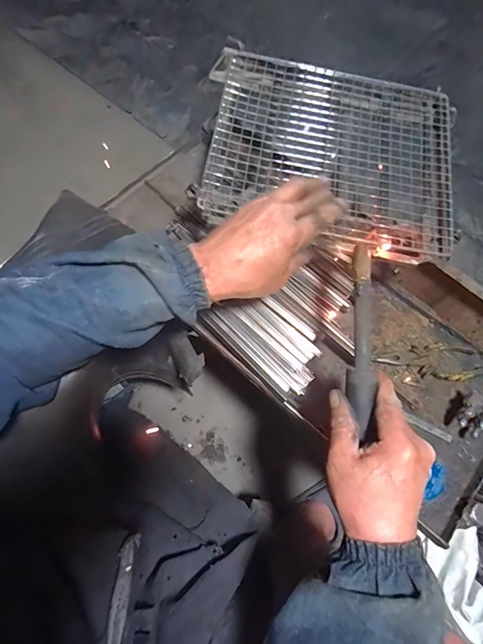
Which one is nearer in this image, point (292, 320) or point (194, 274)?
point (194, 274)

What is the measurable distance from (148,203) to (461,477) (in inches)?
22.44

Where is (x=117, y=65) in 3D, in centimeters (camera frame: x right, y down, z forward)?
(-40.0, -82.8, 117.6)

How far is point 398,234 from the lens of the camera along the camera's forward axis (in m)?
0.411

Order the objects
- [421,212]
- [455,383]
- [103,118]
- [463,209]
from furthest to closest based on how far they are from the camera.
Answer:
[103,118], [463,209], [455,383], [421,212]

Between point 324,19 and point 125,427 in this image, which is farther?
point 324,19

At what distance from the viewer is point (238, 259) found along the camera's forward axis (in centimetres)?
32.2

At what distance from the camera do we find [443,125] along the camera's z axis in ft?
1.521

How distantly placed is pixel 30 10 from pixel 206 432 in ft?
4.927

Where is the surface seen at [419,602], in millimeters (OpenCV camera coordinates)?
(123, 194, 251)

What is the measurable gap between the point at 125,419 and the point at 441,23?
67.60 inches

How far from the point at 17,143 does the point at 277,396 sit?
1.419 meters

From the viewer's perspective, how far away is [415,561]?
27.3 centimetres

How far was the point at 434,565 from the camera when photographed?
1.773ft

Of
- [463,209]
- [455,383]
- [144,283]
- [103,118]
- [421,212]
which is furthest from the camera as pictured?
[103,118]

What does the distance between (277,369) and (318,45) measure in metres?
1.319

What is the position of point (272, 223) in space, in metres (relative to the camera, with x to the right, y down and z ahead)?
(0.027, -0.086, 0.318)

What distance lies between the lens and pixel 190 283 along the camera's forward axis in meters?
0.315

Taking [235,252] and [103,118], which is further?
[103,118]

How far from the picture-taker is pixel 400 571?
267mm

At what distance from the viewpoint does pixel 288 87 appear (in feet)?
1.522

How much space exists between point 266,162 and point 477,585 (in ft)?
2.152

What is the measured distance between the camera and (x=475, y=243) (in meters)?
1.014
